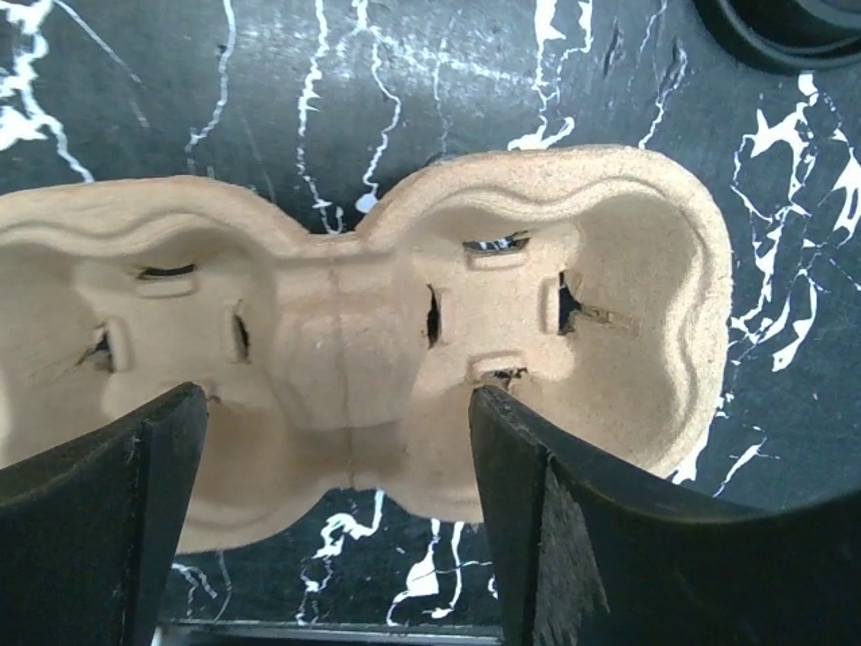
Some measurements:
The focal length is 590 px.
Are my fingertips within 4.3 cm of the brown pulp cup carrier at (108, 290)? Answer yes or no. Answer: no
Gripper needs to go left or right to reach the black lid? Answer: right
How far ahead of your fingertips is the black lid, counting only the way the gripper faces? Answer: 9.6 cm
